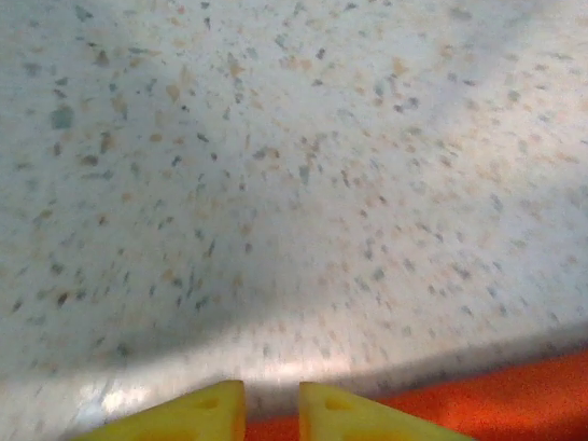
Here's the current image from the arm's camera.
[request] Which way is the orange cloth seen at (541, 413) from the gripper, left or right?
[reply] Right
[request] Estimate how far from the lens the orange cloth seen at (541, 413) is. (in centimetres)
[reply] About 12.2 cm
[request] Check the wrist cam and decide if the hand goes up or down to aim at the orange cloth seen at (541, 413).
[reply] Down
